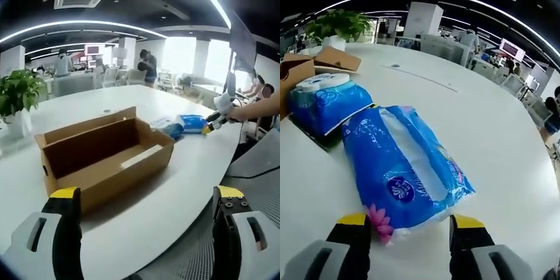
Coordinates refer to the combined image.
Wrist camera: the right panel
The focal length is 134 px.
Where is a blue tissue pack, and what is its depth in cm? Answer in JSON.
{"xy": [404, 170], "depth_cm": 9.1}
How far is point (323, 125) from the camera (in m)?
0.14
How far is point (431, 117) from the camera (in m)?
0.24
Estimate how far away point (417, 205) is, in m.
0.08
